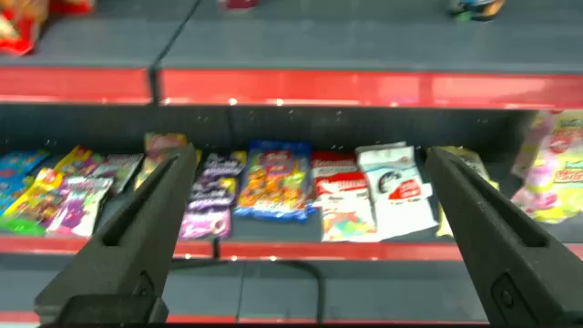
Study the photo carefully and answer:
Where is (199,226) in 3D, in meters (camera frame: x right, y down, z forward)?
(-0.204, 0.128, 0.666)

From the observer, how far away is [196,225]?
0.668 meters

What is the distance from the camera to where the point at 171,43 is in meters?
0.406

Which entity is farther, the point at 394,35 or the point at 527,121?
the point at 527,121

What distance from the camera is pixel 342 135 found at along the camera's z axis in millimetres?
804

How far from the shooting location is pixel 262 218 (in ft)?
2.219

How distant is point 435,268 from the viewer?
1.021 metres

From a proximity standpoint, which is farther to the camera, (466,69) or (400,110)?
(400,110)

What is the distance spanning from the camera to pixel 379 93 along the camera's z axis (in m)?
0.361

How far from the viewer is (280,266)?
101.4 centimetres

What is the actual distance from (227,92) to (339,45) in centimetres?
16.1

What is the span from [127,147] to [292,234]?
21.60 inches

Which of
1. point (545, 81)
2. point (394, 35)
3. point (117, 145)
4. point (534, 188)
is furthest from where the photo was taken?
point (117, 145)

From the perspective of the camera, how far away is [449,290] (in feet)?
3.216

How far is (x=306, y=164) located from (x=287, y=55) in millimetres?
417

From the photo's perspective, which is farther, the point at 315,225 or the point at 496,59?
the point at 315,225

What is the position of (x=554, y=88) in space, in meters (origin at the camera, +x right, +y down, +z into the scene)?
(0.311, -0.095, 0.351)

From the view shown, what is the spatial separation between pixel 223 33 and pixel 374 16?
0.236 m

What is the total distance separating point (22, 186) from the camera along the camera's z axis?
737mm

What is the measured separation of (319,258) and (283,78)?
450mm

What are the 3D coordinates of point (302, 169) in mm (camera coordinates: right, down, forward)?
(29, 2, 755)

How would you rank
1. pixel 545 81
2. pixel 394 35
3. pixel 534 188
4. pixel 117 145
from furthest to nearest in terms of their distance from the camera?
pixel 117 145 → pixel 534 188 → pixel 394 35 → pixel 545 81

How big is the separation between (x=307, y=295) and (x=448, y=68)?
817mm
